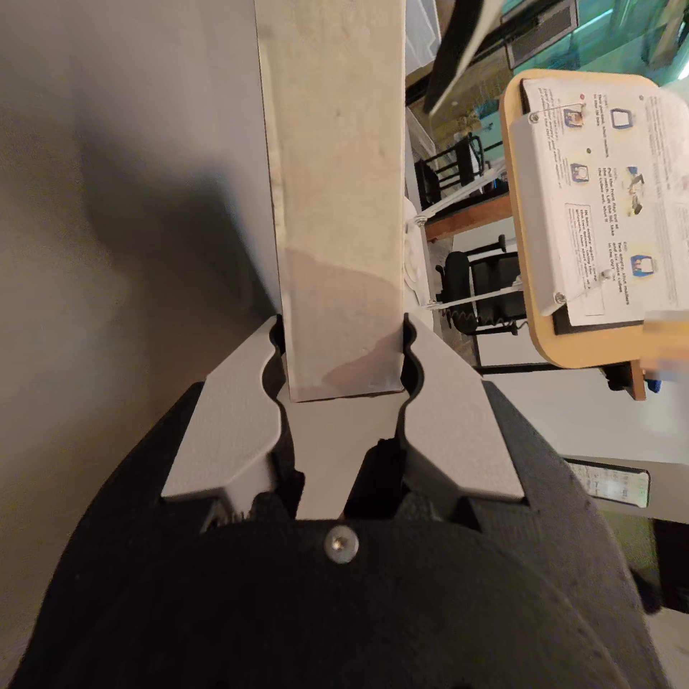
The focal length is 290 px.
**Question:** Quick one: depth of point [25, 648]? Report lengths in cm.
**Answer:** 10.1 cm

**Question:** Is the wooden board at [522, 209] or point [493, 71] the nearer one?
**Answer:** The wooden board at [522, 209]

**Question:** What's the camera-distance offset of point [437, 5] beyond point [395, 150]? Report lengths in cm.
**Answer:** 229.8 cm

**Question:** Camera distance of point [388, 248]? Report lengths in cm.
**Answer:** 11.4 cm

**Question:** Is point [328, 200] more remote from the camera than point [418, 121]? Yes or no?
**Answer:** No

